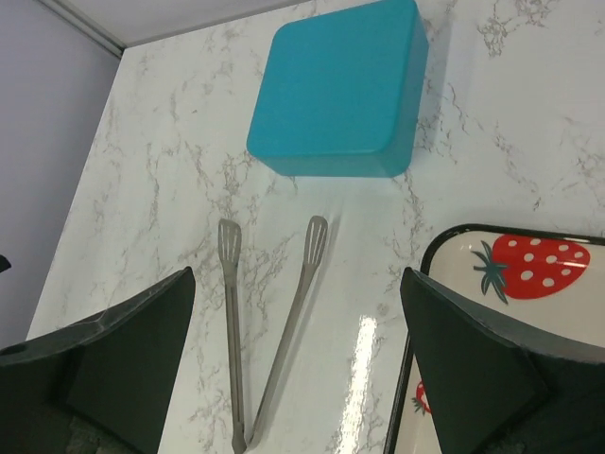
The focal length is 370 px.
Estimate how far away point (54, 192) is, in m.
0.770
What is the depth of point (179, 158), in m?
0.607
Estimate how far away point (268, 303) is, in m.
0.449
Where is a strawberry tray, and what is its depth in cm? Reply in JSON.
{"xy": [543, 278], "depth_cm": 31.4}
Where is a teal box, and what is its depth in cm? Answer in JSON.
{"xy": [341, 92], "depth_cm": 39.1}
